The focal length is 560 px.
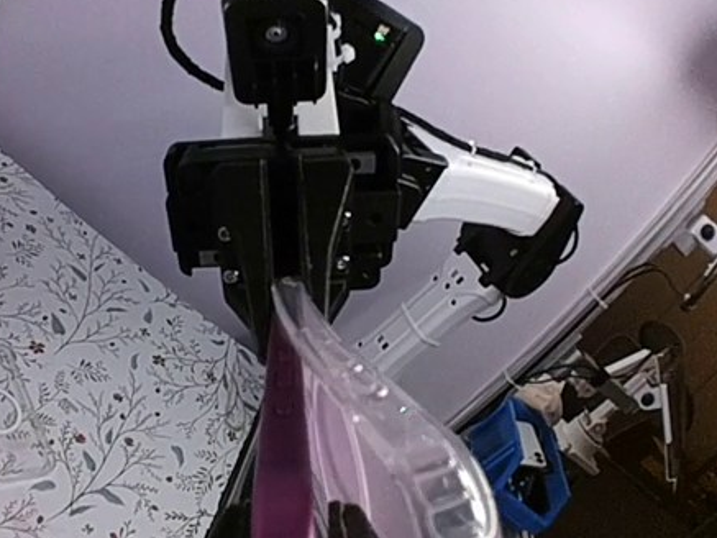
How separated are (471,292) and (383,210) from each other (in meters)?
0.33

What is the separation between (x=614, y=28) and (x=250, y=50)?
660 mm

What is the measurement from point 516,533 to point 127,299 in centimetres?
75.8

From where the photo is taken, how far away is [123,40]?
2.293 ft

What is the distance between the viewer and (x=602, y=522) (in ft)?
10.74

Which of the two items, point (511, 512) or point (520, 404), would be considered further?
point (520, 404)

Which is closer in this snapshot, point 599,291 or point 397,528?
point 397,528

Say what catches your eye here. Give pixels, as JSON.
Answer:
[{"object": "clear case", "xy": [412, 456]}]

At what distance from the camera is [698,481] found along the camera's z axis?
12.735 feet

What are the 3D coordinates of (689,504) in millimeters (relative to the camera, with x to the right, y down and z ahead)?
(2847, 1987, 3930)

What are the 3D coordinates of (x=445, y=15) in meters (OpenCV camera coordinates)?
(0.119, -0.325, 0.671)

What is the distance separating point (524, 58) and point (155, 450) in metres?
0.65

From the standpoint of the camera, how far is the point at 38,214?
0.68m

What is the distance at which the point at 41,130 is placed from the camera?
75.0 cm

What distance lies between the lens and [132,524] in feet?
1.48

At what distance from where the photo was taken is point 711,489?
3.90 metres

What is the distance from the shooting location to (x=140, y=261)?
0.81 m

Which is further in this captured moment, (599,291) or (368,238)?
(599,291)
